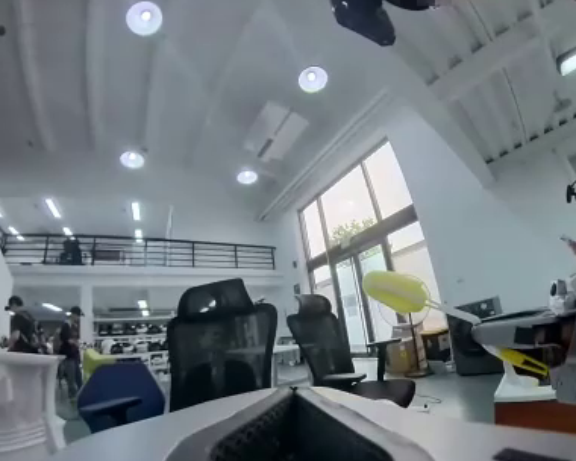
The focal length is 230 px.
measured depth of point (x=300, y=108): 4.32 m
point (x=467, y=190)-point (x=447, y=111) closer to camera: point (x=447, y=111)
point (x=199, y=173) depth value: 5.39 m
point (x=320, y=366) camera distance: 1.18 m
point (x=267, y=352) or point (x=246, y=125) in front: point (x=267, y=352)
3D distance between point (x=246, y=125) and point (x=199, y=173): 1.73 m
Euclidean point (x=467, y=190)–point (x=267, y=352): 3.60 m
